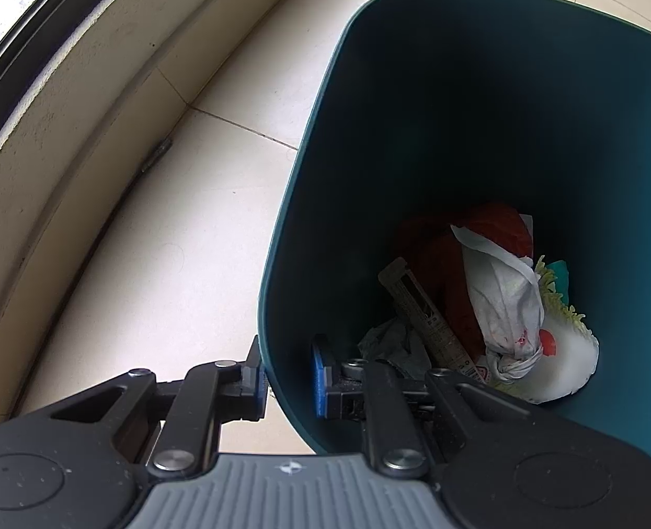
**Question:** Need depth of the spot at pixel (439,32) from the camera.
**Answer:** 0.170 m.

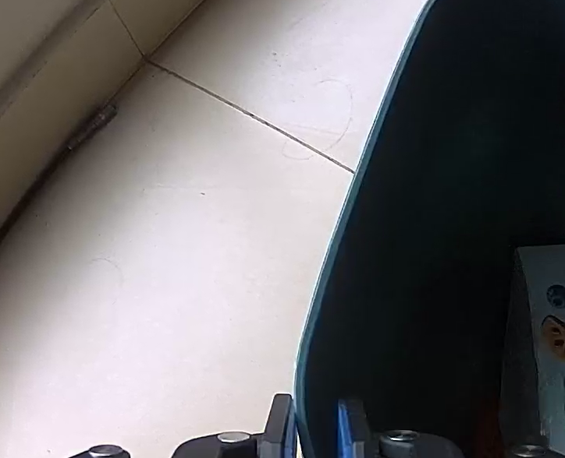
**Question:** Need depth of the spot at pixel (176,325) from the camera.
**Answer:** 0.470 m.

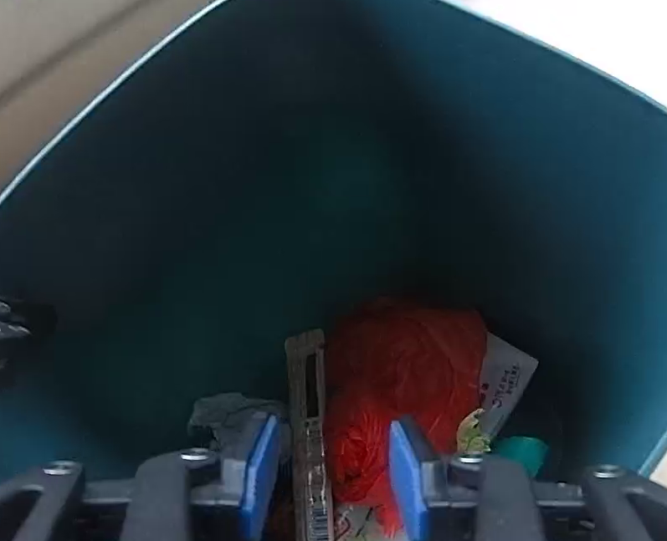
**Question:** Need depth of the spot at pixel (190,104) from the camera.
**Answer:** 0.243 m.

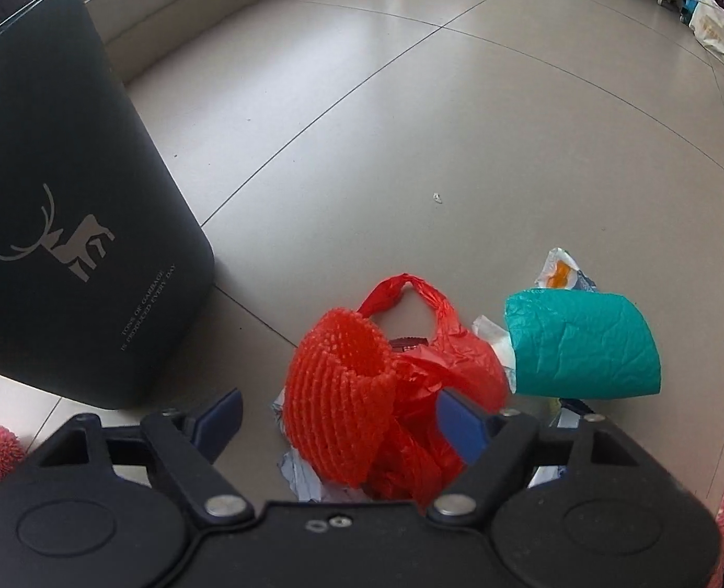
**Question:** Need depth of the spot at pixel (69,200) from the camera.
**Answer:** 0.171 m.

